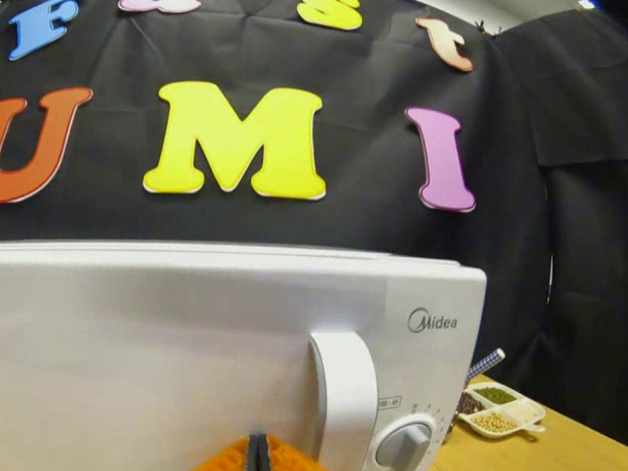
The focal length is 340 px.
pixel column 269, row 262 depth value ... 13.1 centimeters.
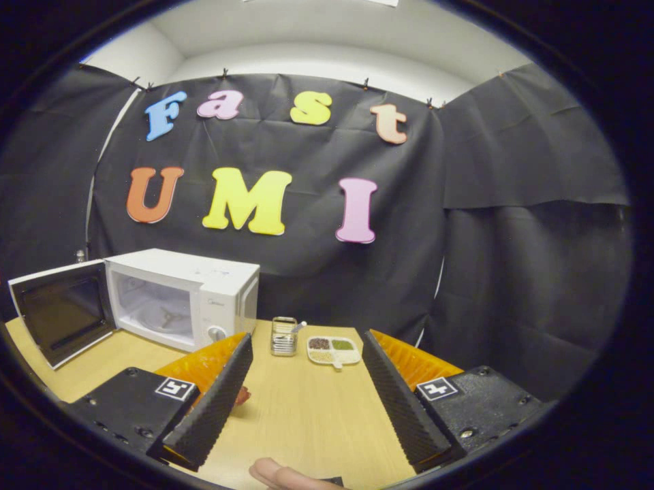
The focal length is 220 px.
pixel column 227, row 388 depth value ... 7.6 centimeters.
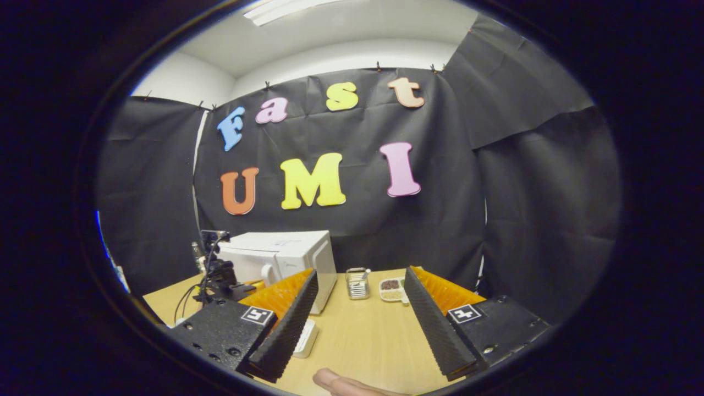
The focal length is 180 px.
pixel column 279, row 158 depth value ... 91.9 centimeters.
